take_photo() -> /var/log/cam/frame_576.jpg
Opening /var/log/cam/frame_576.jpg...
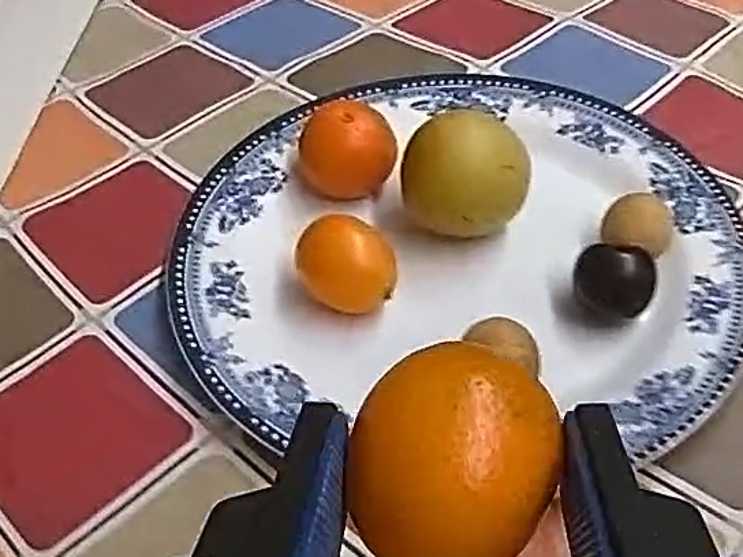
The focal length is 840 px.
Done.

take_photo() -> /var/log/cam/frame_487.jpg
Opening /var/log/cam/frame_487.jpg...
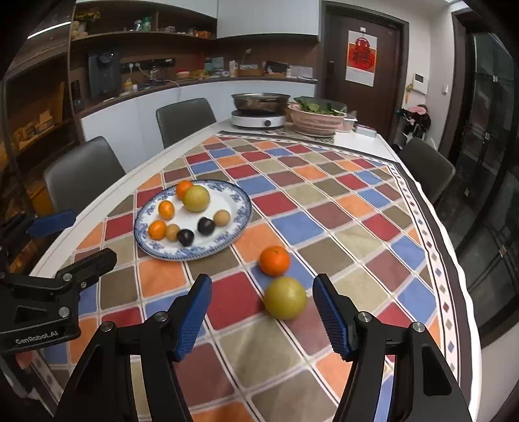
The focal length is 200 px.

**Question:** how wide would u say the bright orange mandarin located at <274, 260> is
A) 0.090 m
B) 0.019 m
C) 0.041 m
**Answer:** C)

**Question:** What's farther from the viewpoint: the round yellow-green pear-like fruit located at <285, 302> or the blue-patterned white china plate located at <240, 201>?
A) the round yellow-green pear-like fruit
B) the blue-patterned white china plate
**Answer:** B)

